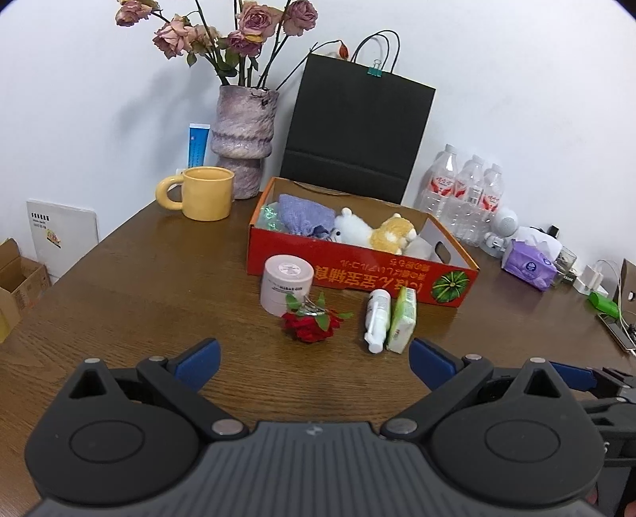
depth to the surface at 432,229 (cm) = 56.2
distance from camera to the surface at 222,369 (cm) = 25.4
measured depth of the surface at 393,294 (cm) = 41.2
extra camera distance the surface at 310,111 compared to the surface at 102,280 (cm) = 19.9
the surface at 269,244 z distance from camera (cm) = 36.3
